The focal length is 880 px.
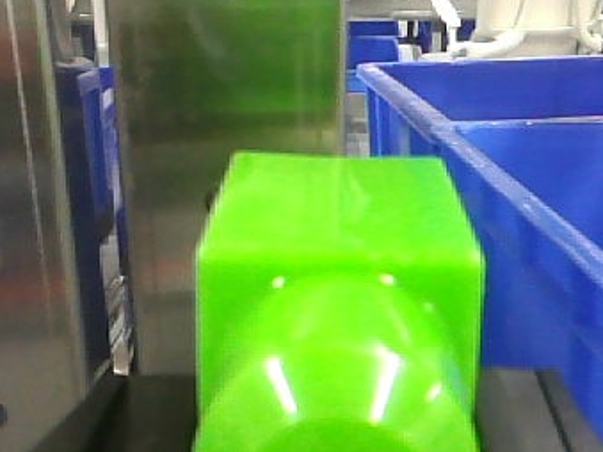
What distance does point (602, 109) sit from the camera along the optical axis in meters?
0.917

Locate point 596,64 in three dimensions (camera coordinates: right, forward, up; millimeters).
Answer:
(311, 916, 170)

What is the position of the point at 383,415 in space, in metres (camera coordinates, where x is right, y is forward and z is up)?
(0.008, 0.085, -0.018)

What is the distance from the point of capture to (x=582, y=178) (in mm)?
610

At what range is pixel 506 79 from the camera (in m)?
0.899

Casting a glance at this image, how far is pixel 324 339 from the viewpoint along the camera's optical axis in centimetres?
8.9

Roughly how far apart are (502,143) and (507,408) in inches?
19.70

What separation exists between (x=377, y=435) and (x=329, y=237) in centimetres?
2.4

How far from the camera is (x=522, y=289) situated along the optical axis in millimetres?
409

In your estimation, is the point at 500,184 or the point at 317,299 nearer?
the point at 317,299

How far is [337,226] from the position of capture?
10.3 cm

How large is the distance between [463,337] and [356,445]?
2.0 centimetres

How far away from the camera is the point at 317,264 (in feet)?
0.318

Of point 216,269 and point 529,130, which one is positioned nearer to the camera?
point 216,269

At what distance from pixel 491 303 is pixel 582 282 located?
11.1cm

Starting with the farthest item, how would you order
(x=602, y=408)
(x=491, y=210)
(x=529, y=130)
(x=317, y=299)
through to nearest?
(x=529, y=130), (x=491, y=210), (x=602, y=408), (x=317, y=299)

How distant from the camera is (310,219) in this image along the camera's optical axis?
0.344ft

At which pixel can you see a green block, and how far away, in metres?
(337, 308), 0.093 metres
